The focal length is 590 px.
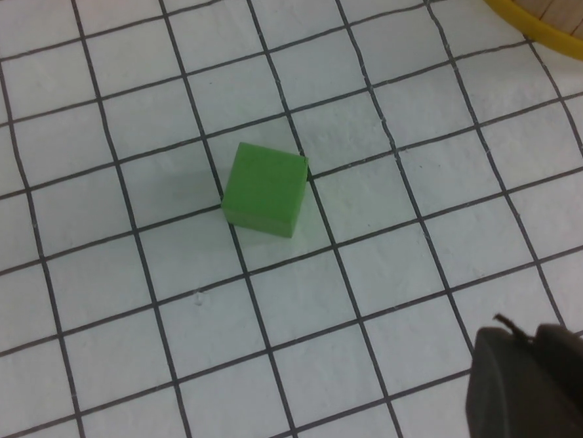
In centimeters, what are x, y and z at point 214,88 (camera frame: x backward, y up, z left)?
(-33.6, 7.4, 4.4)

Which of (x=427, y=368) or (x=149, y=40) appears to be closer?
(x=427, y=368)

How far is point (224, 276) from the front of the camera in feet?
0.999

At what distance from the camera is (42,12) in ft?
1.140

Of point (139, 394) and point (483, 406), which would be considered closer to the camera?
point (483, 406)

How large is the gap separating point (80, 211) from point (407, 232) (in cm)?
17.3

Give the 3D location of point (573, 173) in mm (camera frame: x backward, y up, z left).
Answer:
(-327, 25, -155)

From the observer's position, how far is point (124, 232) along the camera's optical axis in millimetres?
310

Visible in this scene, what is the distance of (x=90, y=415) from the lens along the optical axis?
0.930 feet

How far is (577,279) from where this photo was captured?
0.309m

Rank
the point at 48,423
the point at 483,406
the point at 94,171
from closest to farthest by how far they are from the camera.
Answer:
the point at 483,406 < the point at 48,423 < the point at 94,171

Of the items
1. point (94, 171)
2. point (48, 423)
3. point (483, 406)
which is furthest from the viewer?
point (94, 171)

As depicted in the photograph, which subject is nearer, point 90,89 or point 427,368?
point 427,368

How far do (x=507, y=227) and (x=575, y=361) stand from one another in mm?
230

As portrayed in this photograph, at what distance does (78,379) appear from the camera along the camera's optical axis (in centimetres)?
28.8

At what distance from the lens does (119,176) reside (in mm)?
319

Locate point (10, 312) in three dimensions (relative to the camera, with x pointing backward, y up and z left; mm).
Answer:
(-297, -47, 141)

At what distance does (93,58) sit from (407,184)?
0.191 meters

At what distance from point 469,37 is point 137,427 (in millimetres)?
279

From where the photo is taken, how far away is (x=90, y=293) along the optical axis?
30.1 centimetres

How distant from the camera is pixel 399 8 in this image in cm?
35.5

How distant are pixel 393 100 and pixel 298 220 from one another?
0.091m

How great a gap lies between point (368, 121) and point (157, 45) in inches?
5.08
